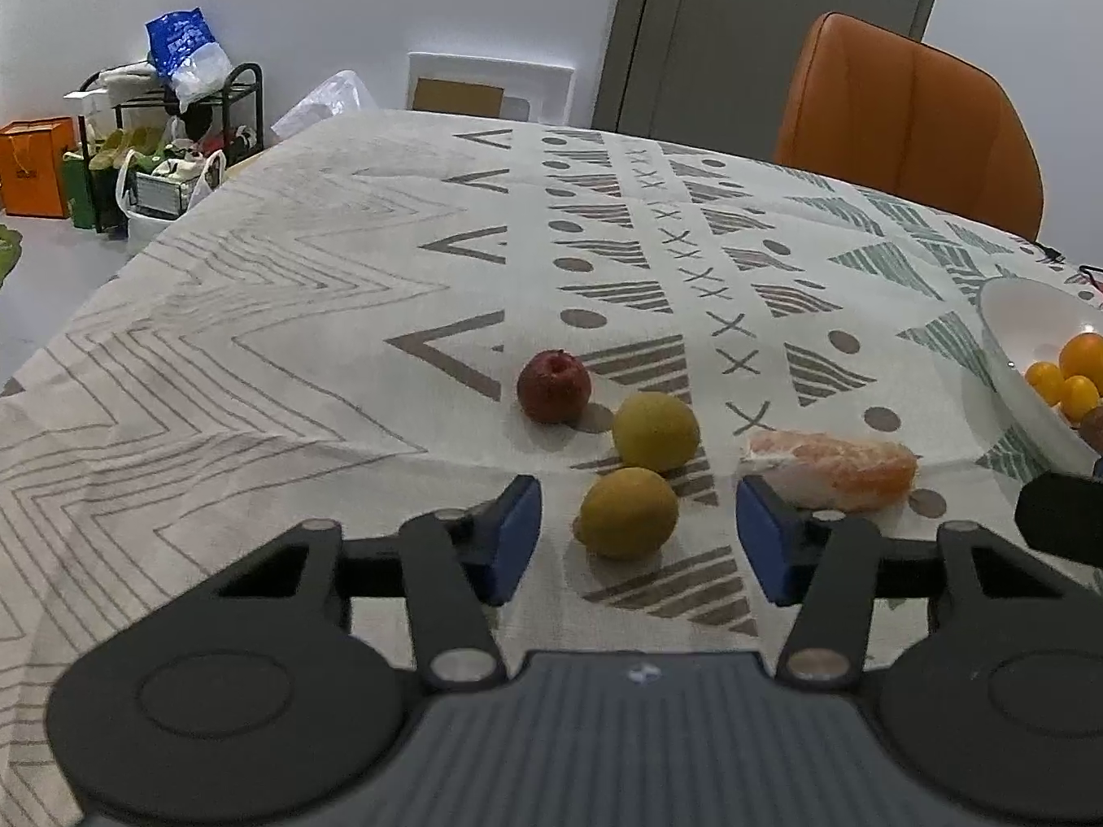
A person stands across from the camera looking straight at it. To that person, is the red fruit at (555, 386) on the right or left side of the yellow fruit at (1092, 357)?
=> Right
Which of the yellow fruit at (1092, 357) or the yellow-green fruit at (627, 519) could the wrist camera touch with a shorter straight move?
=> The yellow-green fruit
